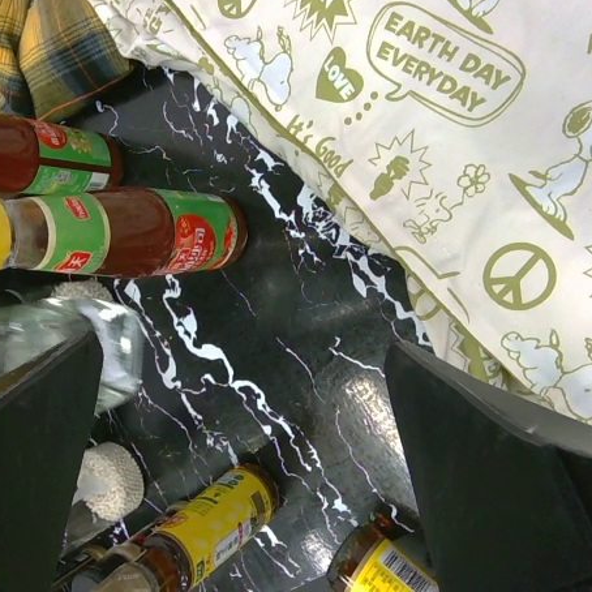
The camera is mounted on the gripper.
Q1. How much space is there between your fingertips and the yellow-labelled sauce bottle at (217,523)?
A. 20 cm
B. 43 cm
A1. A

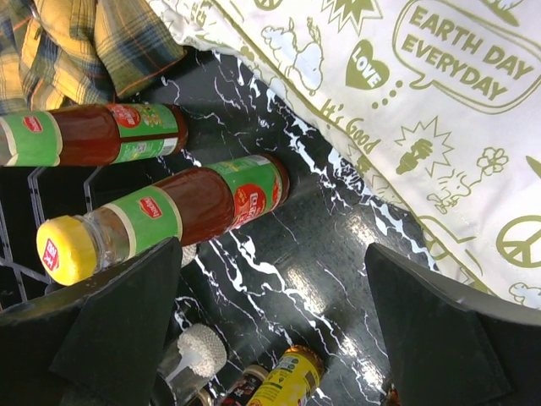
Q2. How much space is there between your fingertips and the cream printed cloth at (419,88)?
A. 6 cm
B. 13 cm
A2. B

